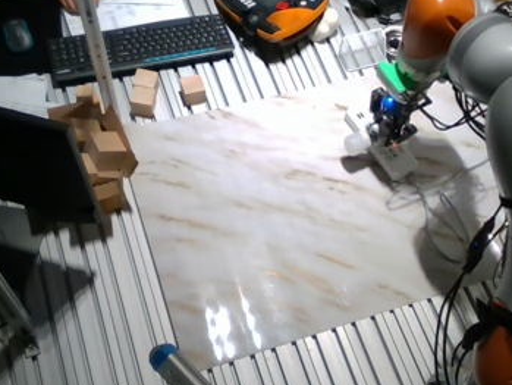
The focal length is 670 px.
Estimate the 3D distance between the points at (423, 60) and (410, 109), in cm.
17.0
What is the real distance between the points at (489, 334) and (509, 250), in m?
0.127
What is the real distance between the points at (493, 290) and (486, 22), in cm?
42.0
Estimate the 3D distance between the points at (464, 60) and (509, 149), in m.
0.225
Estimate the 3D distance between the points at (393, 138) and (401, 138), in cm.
3.6
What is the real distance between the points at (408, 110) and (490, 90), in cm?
39.7
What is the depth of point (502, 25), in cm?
103.4
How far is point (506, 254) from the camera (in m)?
0.993
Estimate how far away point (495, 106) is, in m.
0.904
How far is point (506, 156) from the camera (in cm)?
90.0
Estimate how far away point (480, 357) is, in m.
0.985
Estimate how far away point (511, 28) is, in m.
1.027
